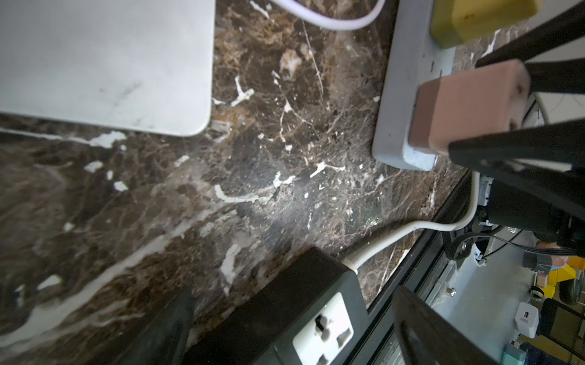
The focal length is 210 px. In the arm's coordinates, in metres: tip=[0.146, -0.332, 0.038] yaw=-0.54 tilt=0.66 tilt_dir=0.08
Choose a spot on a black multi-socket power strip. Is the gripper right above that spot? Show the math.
Black multi-socket power strip: at (284, 310)
Where the gripper would land: (263, 270)
Offset right in the picture ≈ 0.003 m
Offset up in the picture ≈ -0.012 m
Picture right, in the arm's axes = (cos(yaw), sin(yaw)) = (cos(-0.54), sin(-0.54)) = (0.858, -0.514)
Picture up, in the arm's axes = (-sin(yaw), cos(yaw)) = (0.514, 0.858)
Move = offset right × picture right + offset up × picture up = 0.003 × (0.858, -0.514) + (-0.012) × (0.514, 0.858) = (-0.004, -0.012) m
Goal = tip + move = (0.146, -0.332) + (-0.004, -0.012) = (0.142, -0.344) m
Length of the move = √((-0.004)² + (-0.012)²) = 0.013 m
Lined up (within 0.02 m)? 0.013 < 0.02, so yes
